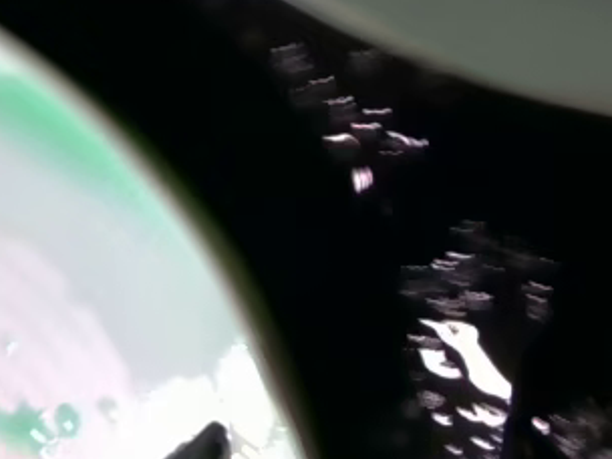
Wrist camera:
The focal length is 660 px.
How far does the wet tray seen at [381, 278] lie from the point of view of this shot?
1: 19 centimetres
2: 10 centimetres

2

If I'm looking through this camera, how far away is the point at [534, 317]?
1: 6 centimetres
2: 9 centimetres
3: 13 centimetres

2

Tell me the distance between the camera and the point at [13, 311].
1: 12 centimetres
2: 8 centimetres

1

How much distance separates the camera from the point at [369, 63]?
1: 28 centimetres
2: 16 centimetres
3: 9 centimetres

3

How far off is the point at [518, 327] from whoever took this picture?
1: 26 centimetres
2: 16 centimetres
3: 9 centimetres

3

What's the distance to the point at [93, 286] from the camera position?
1: 11 centimetres
2: 21 centimetres

1

